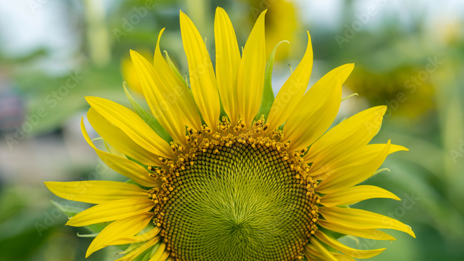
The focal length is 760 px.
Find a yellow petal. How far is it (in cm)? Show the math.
Location: (200, 72)
Edge pixels: (182, 12), (214, 131)
Span in pixels = √((214 - 182)² + (131 - 12)²) = 123 px
Physical span ≈ 6.2 cm
Depth = focal length · physical span / span in pixels = 760 · 6.2 / 123 = 38.3 cm
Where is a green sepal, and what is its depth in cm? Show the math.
Location: (268, 86)
Edge pixels: (264, 120), (278, 42)
Span in pixels = √((278 - 264)² + (120 - 42)²) = 79 px
Physical span ≈ 4.1 cm
Depth = focal length · physical span / span in pixels = 760 · 4.1 / 79 = 39.4 cm
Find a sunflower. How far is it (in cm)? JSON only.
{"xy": [236, 190], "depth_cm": 41.1}
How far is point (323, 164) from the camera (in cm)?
39.8
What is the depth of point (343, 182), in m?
0.394
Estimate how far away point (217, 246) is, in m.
0.414
